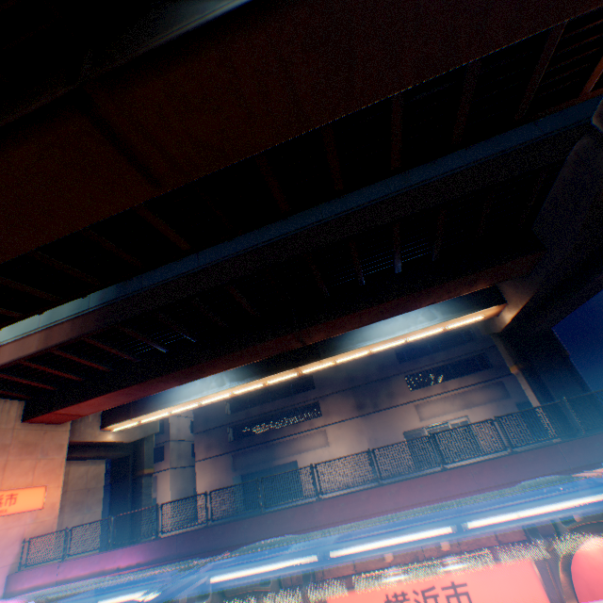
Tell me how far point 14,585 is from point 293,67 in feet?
74.9

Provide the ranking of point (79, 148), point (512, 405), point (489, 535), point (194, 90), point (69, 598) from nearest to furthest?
point (194, 90) < point (79, 148) < point (69, 598) < point (489, 535) < point (512, 405)

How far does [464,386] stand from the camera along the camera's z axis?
30203mm

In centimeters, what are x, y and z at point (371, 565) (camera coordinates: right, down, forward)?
(244, 918, 1048)

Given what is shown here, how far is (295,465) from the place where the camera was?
109ft

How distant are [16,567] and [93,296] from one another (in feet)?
44.2

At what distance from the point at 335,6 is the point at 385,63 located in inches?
49.1

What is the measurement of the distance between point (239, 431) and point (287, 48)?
37261 millimetres

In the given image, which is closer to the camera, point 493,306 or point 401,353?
point 493,306

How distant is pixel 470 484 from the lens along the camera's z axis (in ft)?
35.0

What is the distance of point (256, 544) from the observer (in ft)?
24.5

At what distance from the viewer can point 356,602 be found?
10.0m

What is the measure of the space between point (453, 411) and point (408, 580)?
23163mm

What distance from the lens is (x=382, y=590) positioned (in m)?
9.95

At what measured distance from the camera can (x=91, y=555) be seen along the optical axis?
13.3 meters

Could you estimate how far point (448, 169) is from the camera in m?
11.4

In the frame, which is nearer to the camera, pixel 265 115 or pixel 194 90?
pixel 194 90

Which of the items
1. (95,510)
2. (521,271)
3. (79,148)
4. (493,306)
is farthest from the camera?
(95,510)

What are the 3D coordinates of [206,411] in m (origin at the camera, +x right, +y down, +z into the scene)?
(-11.55, 13.39, 36.78)

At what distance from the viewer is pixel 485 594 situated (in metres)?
9.25

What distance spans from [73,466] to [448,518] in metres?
25.7

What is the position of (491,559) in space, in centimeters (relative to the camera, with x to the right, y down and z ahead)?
(604, 819, 959)

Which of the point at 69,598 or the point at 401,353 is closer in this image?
the point at 69,598
